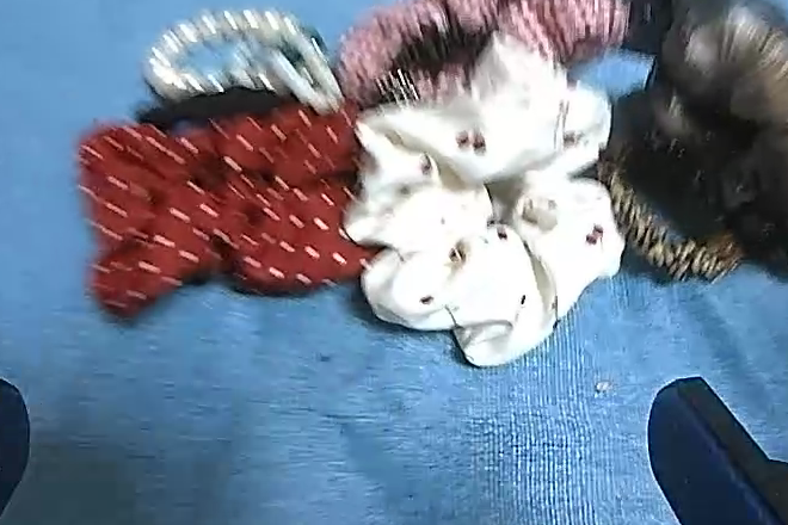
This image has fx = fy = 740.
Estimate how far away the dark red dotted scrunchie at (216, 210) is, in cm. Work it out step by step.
Physical size ≈ 4.7 cm
Opposite edges: (213, 122), (232, 280)
Apparent size = √((232 − 213)² + (280 − 122)²) = 159 px
Depth = focal length × physical size / apparent size = 740 × 4.7 / 159 = 21.9 cm
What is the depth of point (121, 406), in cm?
18.8
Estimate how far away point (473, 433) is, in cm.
18.0
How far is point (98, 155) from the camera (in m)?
0.212
